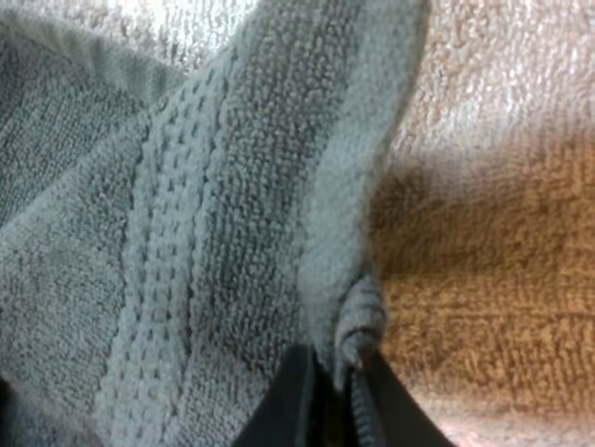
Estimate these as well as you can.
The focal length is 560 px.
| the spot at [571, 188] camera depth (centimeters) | 13.1 |
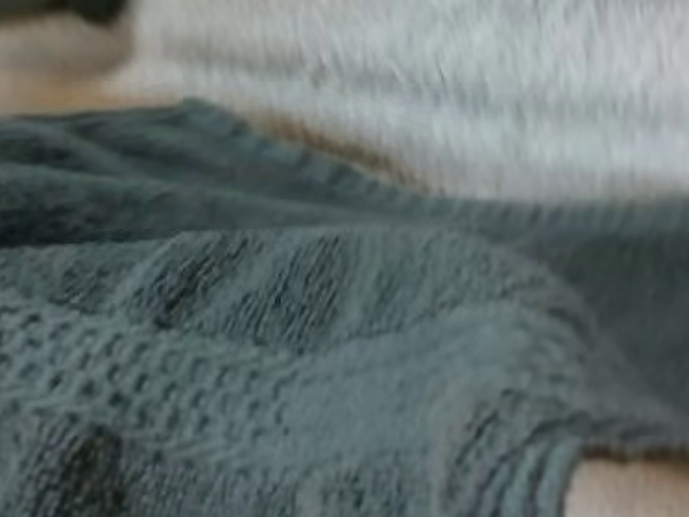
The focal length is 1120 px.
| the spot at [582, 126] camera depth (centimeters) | 36.7 |
